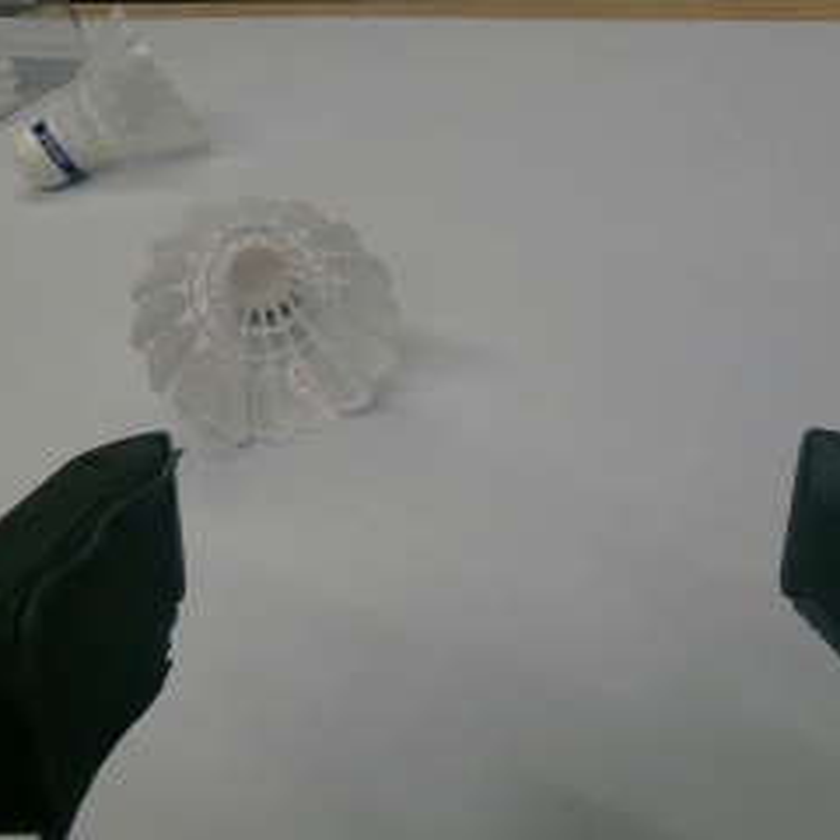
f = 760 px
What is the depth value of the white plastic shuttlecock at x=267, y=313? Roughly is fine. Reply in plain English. The depth of the white plastic shuttlecock at x=267, y=313 is 0.19 meters.
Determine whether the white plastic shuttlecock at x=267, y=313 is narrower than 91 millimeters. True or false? true
